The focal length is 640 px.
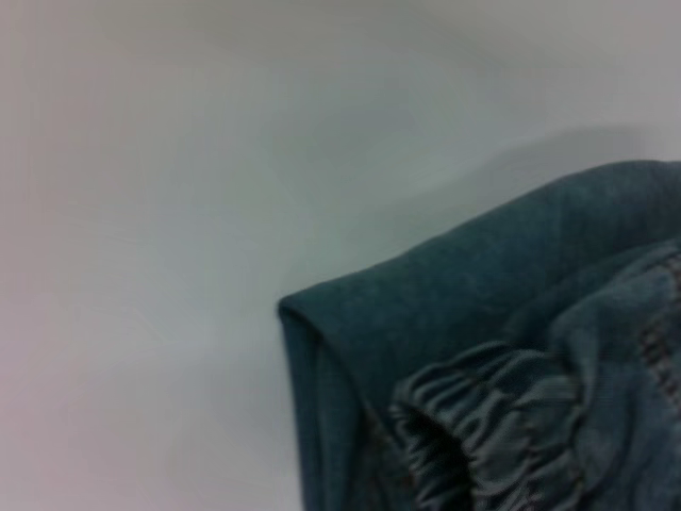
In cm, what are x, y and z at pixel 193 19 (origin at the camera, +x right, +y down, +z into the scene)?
(-5.9, -9.1, 24.9)

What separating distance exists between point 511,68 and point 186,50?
0.480 ft

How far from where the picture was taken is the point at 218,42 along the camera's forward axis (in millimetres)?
252

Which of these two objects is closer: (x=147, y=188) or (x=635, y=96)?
(x=147, y=188)

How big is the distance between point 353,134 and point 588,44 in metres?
0.142

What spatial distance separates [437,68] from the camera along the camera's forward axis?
11.18 inches

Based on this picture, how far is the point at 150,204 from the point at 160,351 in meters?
0.051

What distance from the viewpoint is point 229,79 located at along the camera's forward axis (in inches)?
9.84

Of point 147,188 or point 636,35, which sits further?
point 636,35

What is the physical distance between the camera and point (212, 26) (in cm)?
25.1

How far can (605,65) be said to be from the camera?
323mm

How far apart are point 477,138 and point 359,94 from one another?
0.185 ft

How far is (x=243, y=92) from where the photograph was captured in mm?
251

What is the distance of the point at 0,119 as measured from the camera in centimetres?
21.4

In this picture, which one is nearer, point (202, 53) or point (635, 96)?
point (202, 53)

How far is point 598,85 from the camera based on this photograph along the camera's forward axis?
1.040ft

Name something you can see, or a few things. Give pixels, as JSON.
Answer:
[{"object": "waistband", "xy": [484, 431]}]

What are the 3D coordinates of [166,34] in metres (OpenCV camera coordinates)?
(-0.068, -0.084, 0.244)
